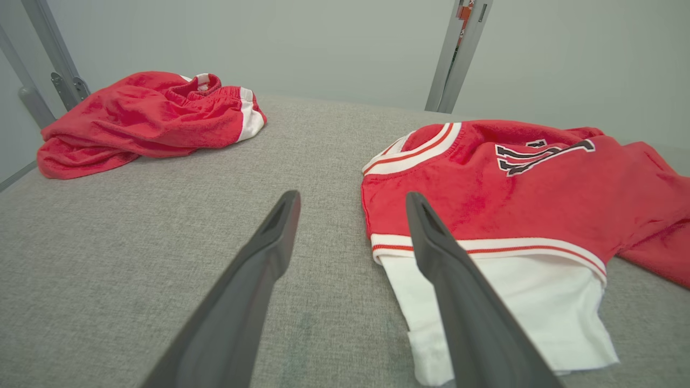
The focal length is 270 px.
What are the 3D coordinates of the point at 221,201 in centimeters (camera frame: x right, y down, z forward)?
(-9.9, 1.5, 20.8)

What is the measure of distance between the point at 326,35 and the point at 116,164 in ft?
1.714

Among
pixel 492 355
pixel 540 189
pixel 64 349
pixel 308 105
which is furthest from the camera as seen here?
pixel 308 105

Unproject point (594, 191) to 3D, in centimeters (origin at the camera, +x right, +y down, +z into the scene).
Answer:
(20.1, 0.6, 20.4)

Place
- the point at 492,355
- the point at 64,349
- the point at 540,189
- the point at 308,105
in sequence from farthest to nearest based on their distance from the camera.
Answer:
the point at 308,105
the point at 540,189
the point at 64,349
the point at 492,355

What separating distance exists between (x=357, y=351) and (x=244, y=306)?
101mm

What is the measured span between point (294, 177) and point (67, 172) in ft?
0.675

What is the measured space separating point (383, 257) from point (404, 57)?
0.586m

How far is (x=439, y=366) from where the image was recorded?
0.124 meters

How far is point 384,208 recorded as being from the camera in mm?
201

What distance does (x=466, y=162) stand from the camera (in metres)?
0.242

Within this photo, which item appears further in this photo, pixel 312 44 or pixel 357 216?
pixel 312 44

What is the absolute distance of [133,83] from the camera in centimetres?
34.1

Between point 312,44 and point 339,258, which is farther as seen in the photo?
point 312,44

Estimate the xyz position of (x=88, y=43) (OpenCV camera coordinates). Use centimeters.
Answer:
(-67.8, -36.9, 65.2)

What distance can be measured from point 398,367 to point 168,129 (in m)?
0.250

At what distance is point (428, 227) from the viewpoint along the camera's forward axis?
0.270 feet

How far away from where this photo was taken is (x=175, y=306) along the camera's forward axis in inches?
5.81

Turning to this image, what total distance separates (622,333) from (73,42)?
1.130m

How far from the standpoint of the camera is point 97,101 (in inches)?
10.90

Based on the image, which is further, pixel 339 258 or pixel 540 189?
pixel 540 189

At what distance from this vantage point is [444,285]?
0.230ft

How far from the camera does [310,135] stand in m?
0.295
